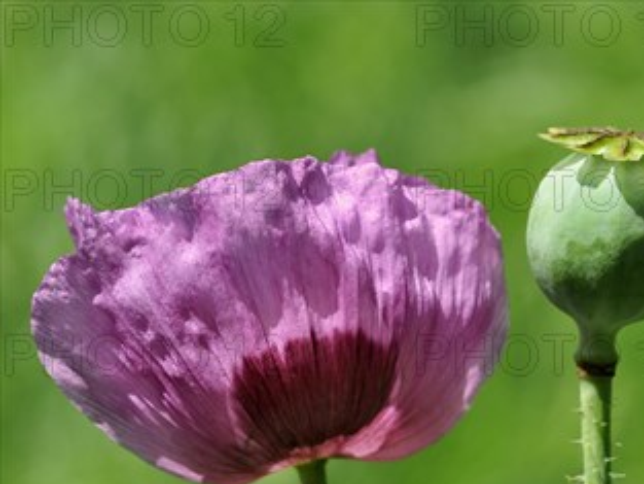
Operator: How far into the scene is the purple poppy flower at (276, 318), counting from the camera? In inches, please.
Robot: 25.8 in.
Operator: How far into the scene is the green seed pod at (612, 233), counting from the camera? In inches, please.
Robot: 23.6 in.
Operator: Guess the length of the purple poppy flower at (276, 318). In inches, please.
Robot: 3.4 in.
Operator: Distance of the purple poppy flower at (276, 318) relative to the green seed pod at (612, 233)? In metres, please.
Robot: 0.081 m.
